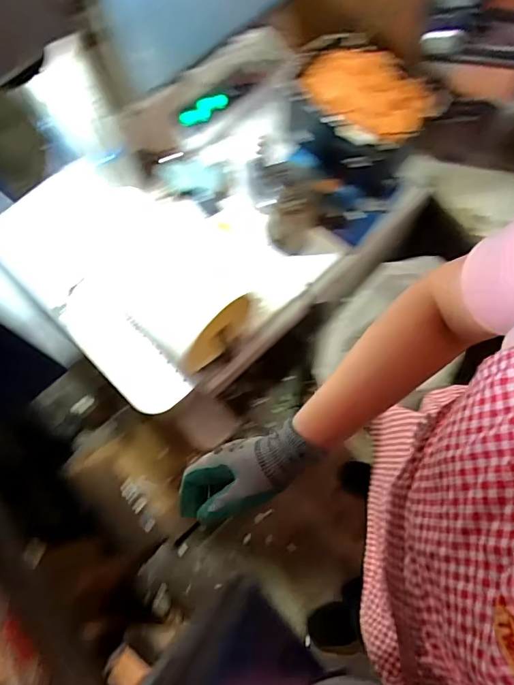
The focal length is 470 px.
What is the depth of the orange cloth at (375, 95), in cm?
89.4
